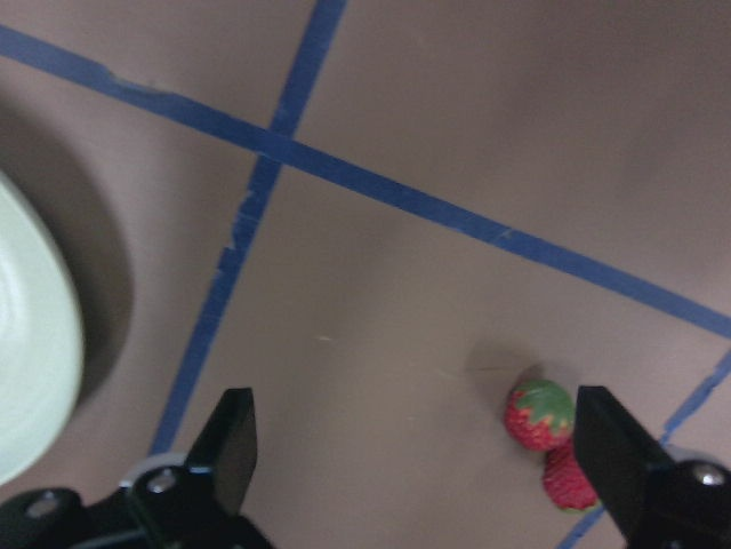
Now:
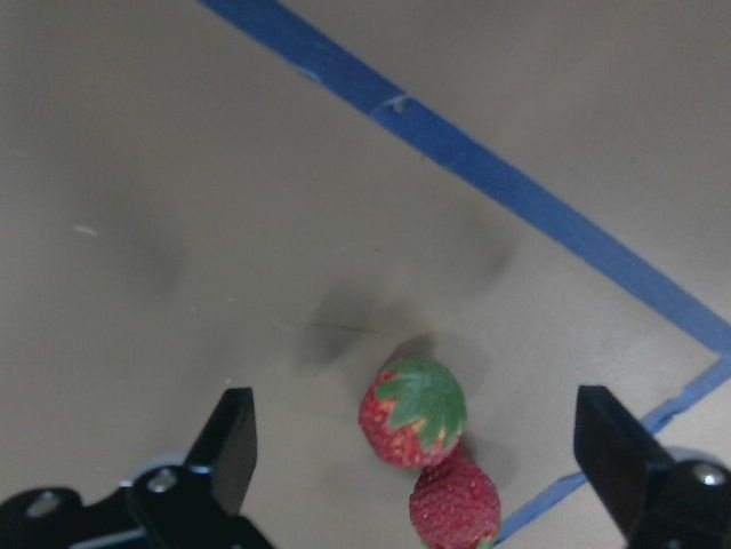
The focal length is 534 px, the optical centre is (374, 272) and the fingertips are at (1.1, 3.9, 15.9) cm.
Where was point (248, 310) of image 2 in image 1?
[423, 368]
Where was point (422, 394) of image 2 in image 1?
[547, 401]
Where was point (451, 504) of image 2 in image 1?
[573, 474]
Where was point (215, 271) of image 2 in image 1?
[402, 349]
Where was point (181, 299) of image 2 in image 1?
[381, 370]
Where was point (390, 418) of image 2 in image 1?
[530, 418]
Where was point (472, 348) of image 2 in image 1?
[568, 366]
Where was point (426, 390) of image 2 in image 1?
[549, 398]
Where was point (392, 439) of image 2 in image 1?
[532, 432]
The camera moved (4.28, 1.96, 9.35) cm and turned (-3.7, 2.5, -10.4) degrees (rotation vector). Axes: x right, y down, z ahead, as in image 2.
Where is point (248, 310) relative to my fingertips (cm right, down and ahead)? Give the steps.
Same point in image 1: (423, 368)
Lens distortion: small
With the camera's turn undone = (423, 368) rotated by (3.7, -2.5, 10.4) degrees = (385, 338)
Parallax in x = 385 - 248 = 137 px
Pixels from centre = 385 - 374 = 11 px
Depth = (focal length × move right - pixels from centre × move ahead) / parallax = (534 × 4.28 - 11 × 9.35) / 137 = (2285.52 - 102.85) / 137 = 2182.67 / 137 = 15.9 cm
Right of the camera = (x - centre x) × depth / focal length = (248 - 374) × 15.9 / 534 = -3.8 cm
Down from the camera = (y - centre y) × depth / focal length = (310 - 272) × 15.9 / 534 = 1.1 cm
From the fingertips = (right, down, depth) - fingertips = (-3.8, 1.1, 15.9) - (1.1, 3.9, 15.9) = (-4.9, -2.8, 0.0) cm
Would closing now pinch that exact spot? no
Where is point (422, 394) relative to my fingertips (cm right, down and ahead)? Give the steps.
Same point in image 1: (547, 401)
Lens distortion: small
With the camera's turn undone = (547, 401) rotated by (3.7, -2.5, 10.4) degrees = (497, 390)
Parallax in x = 497 - 422 = 75 px
Pixels from centre = 497 - 374 = 123 px
Depth = (focal length × move right - pixels from centre × move ahead) / parallax = (534 × 4.28 - 123 × 9.35) / 75 = (2285.52 - 1150.05) / 75 = 1135.47 / 75 = 15.1 cm
Right of the camera = (x - centre x) × depth / focal length = (422 - 374) × 15.1 / 534 = 1.4 cm
Down from the camera = (y - centre y) × depth / focal length = (394 - 272) × 15.1 / 534 = 3.4 cm
From the fingertips = (right, down, depth) - fingertips = (1.4, 3.4, 15.1) - (1.1, 3.9, 15.9) = (0.3, -0.5, -0.8) cm
Would closing now pinch that exact spot? yes
